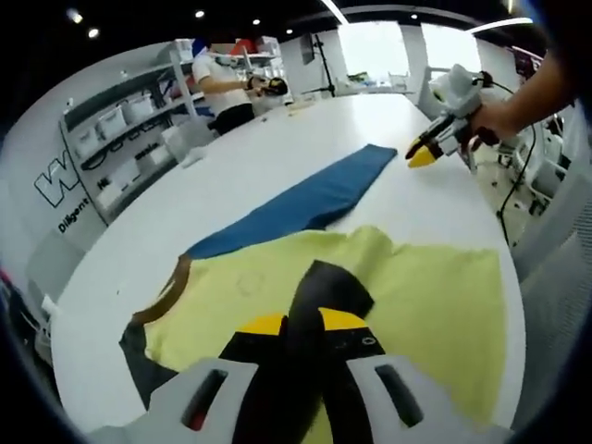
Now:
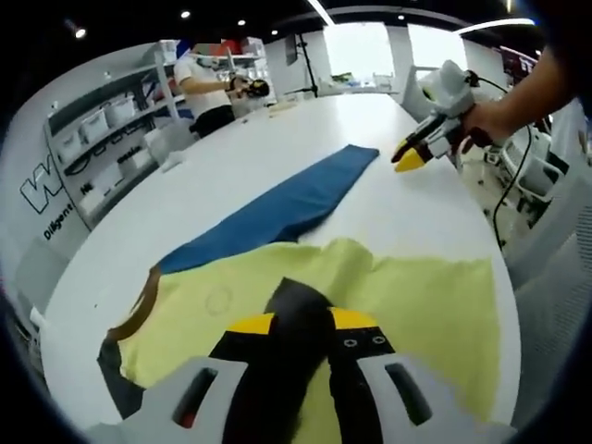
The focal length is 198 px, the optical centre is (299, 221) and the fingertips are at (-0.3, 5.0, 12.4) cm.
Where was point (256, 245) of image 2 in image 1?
[287, 233]
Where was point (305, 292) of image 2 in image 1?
[335, 273]
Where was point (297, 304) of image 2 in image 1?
[327, 284]
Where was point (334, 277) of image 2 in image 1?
[359, 260]
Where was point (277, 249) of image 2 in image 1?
[306, 236]
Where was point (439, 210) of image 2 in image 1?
[451, 204]
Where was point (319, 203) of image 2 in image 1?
[343, 196]
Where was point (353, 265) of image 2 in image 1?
[376, 250]
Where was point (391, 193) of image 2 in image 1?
[408, 189]
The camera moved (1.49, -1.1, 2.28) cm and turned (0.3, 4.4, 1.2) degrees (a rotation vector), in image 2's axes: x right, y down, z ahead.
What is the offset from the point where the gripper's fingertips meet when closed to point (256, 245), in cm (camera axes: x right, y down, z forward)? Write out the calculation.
Same point in image 1: (287, 233)
Lens distortion: small
Corrected for the turn = (287, 233) rotated by (-0.3, -4.4, -1.2) degrees = (272, 235)
Parallax in x = 272 − 256 = 16 px
Pixels from centre = 272 − 299 = -27 px
Depth = (focal length × move right − pixels from centre × move ahead) / parallax = (198 × 1.49 − (-27) × 2.28) / 16 = (295.02 − (-61.56)) / 16 = 356.58 / 16 = 22.3 cm
Right of the camera ≈ -5.0 cm
Down from the camera ≈ 2.8 cm
From the fingertips = (right, down, depth) − fingertips = (-5.0, 2.8, 22.3) − (-0.3, 5.0, 12.4) = (-4.7, -2.2, 9.9) cm
Would the fingertips close on that exact spot? no
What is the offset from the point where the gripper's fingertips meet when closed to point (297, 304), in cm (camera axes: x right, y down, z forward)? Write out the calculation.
Same point in image 1: (327, 284)
Lens distortion: too large to triangulate
Estimated depth ≈ 12.4 cm
Right of the camera ≈ -0.2 cm
Down from the camera ≈ 5.6 cm
From the fingertips = (right, down, depth) − fingertips = (-0.2, 5.6, 12.4) − (-0.3, 5.0, 12.4) = (0.1, 0.6, 0.0) cm
Would the fingertips close on that exact spot? yes
